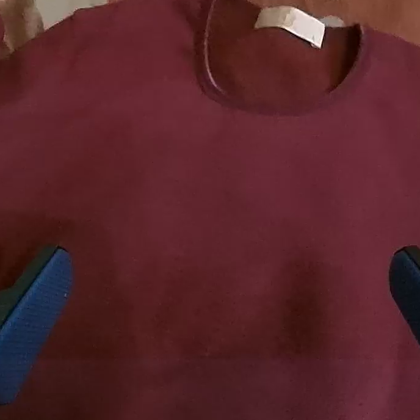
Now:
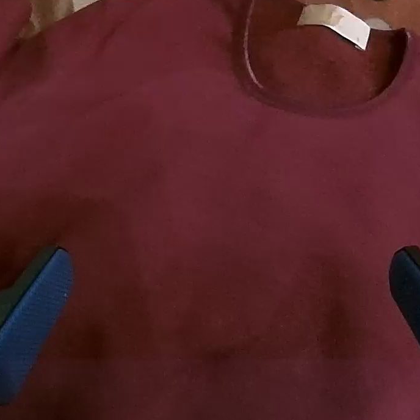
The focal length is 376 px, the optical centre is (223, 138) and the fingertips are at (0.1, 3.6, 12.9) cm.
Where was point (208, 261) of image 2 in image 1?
[185, 261]
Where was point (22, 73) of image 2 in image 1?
[0, 92]
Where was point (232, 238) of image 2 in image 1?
[205, 237]
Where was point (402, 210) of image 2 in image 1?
[364, 201]
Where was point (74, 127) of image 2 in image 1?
[50, 140]
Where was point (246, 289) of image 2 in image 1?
[222, 286]
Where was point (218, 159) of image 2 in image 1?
[185, 162]
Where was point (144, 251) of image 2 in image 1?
[126, 254]
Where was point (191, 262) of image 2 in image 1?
[169, 262]
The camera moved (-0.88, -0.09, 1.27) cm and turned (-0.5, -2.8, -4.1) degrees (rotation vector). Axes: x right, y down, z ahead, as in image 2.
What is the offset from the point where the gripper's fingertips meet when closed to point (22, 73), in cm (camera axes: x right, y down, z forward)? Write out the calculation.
In image 1: (0, 92)
Lens distortion: too large to triangulate
Depth: about 23.4 cm
Right of the camera: about -14.2 cm
Down from the camera: about -4.6 cm
Offset = (right, down, depth) - fingertips = (-14.2, -4.6, 23.4) - (0.1, 3.6, 12.9) = (-14.3, -8.2, 10.5) cm
Between the fingers? no
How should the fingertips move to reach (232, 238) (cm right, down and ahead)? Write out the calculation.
In image 1: (205, 237)
Lens distortion: too large to triangulate
Depth: about 15.1 cm
Right of the camera = (x - centre x) * depth / focal length = (232 - 223) * 15.1 / 376 = 0.4 cm
Down from the camera = (y - centre y) * depth / focal length = (238 - 138) * 15.1 / 376 = 4.0 cm
Offset = (right, down, depth) - fingertips = (0.4, 4.0, 15.1) - (0.1, 3.6, 12.9) = (0.3, 0.4, 2.2) cm
Between the fingers? no
